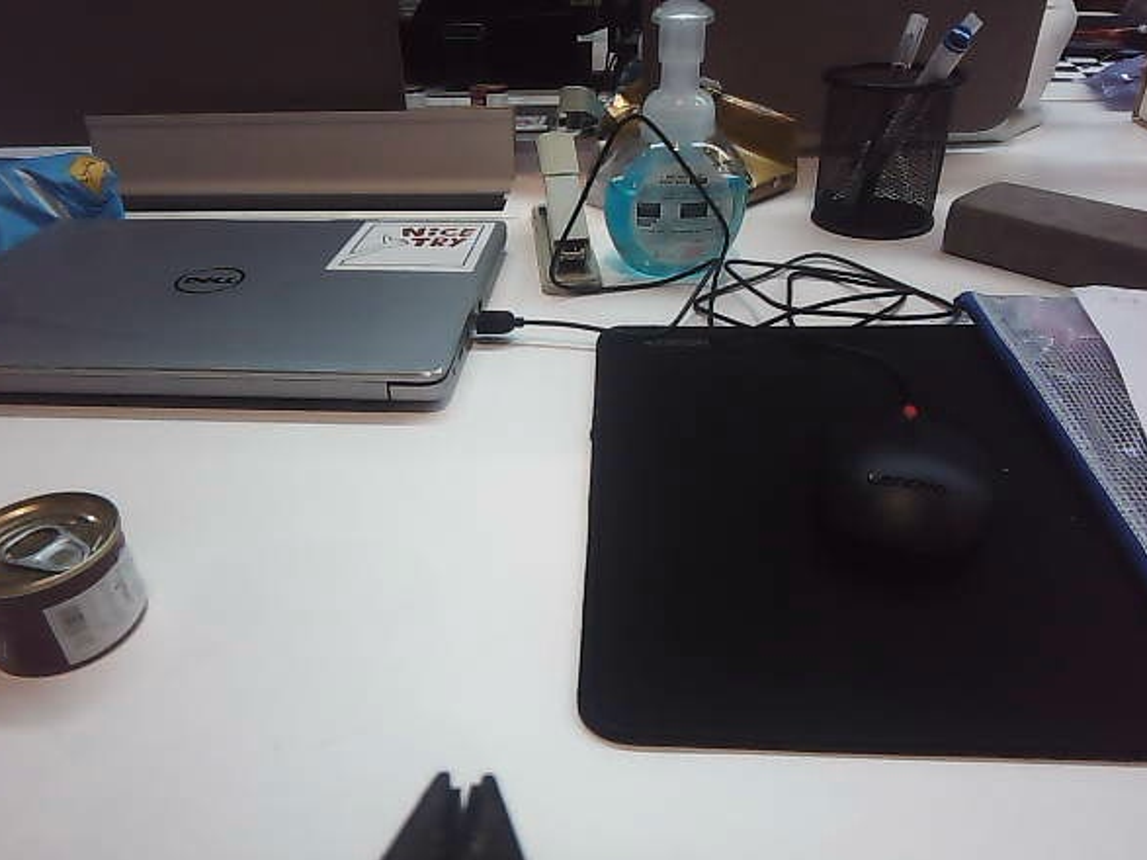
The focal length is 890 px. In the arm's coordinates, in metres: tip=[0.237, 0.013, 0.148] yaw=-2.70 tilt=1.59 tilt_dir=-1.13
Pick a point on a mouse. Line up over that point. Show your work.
Mouse: pixel (901, 489)
Spot straight below the gripper: below the picture
Error right in the picture ≈ 0.129 m
Error up in the picture ≈ 0.209 m
Picture right, in the arm's axes = (cos(yaw), sin(yaw)) = (cos(-2.70), sin(-2.70)) = (-0.904, -0.427)
Picture up, in the arm's axes = (-sin(yaw), cos(yaw)) = (0.427, -0.904)
Move = error right · picture right + error up · picture up = 0.129 · (-0.904, -0.427) + 0.209 · (0.427, -0.904) = (-0.027, -0.244) m
New position = tip + move = (0.237, 0.013) + (-0.027, -0.244) = (0.210, -0.231) m
Length of the move = √((-0.027)² + (-0.244)²) = 0.245 m
Lined up before moving (within 0.02 m)? 0.245 ≥ 0.02, so no
